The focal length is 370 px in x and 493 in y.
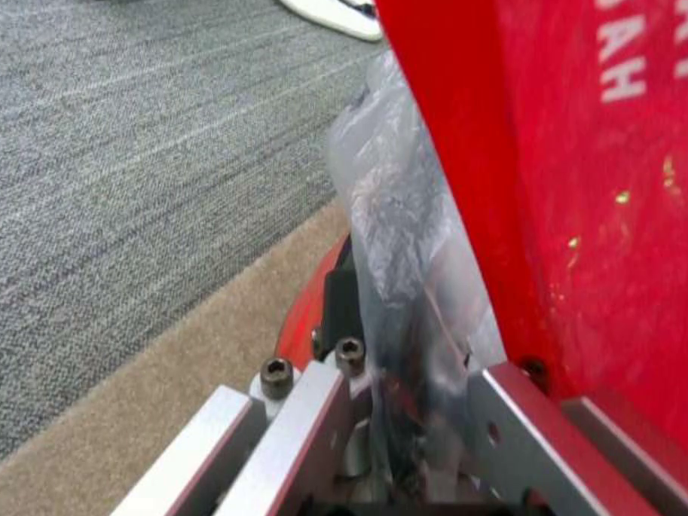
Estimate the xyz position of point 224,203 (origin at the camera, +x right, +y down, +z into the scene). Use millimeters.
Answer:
(-155, -54, 478)

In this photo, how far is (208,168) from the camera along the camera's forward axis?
495 mm

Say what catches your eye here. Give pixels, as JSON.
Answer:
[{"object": "red bin wall", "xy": [303, 315]}, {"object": "bag", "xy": [398, 241]}]

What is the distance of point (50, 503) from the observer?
284 millimetres

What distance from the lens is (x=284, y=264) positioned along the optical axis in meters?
0.463

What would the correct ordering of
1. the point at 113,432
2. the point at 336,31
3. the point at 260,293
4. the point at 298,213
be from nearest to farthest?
the point at 113,432 → the point at 260,293 → the point at 298,213 → the point at 336,31

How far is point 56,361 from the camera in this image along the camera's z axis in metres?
0.331

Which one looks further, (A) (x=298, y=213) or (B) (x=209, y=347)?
(A) (x=298, y=213)

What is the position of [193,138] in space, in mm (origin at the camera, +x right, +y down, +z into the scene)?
(-210, -125, 509)

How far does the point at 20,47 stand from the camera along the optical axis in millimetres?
480

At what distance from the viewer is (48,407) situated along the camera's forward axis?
0.313 metres

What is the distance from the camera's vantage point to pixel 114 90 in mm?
501

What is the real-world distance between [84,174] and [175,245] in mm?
128

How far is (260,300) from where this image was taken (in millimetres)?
428

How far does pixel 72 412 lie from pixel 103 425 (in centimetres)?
2.8

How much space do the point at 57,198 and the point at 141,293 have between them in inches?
5.16

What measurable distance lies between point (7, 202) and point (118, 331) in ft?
0.547

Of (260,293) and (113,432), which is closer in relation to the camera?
(113,432)
